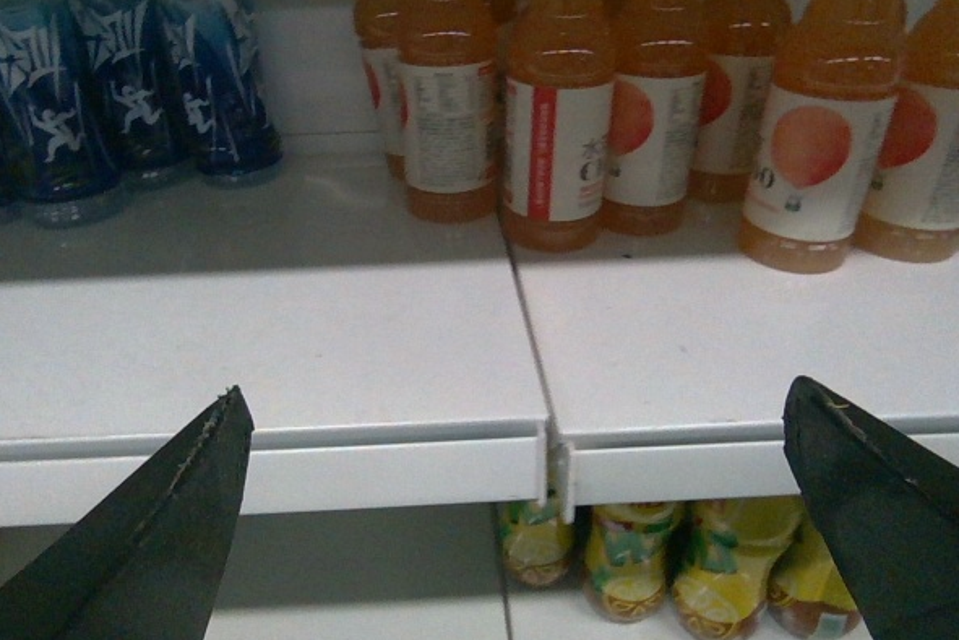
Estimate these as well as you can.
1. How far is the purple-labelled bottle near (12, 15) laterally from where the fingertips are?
Left 27.4 cm.
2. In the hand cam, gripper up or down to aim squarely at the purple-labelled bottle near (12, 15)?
Up.
